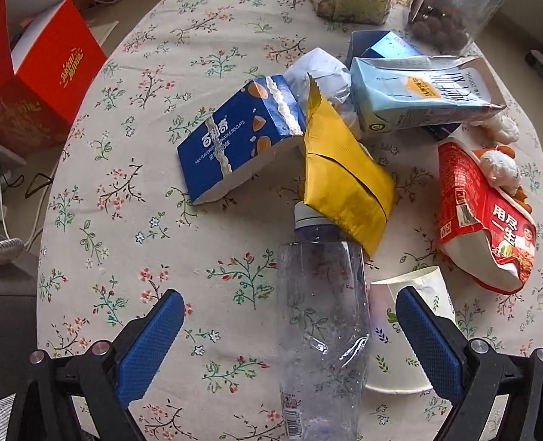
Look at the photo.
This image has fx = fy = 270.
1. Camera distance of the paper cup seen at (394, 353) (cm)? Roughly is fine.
14 cm
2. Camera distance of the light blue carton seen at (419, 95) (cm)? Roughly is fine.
14 cm
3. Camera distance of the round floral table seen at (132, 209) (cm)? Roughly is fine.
21 cm
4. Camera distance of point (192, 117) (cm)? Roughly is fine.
22 cm
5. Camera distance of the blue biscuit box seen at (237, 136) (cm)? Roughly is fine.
17 cm
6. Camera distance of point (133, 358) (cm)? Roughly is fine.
7 cm
